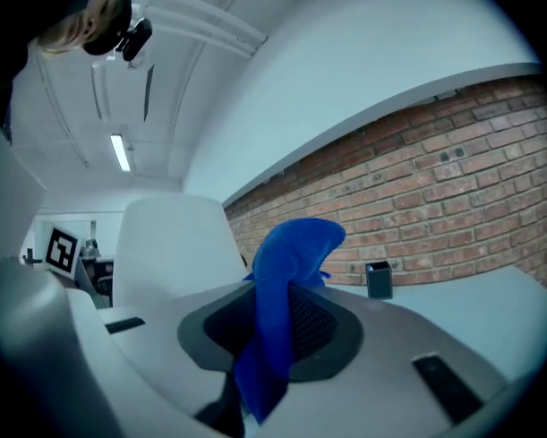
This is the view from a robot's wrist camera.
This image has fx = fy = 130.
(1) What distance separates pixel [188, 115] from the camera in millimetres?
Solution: 1714mm.
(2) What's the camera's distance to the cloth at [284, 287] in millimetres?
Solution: 97mm.
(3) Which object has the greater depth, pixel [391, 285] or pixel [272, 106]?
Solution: Pixel [272, 106].
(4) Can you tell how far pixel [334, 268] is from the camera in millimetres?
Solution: 625mm.
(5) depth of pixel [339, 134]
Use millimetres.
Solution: 508mm.
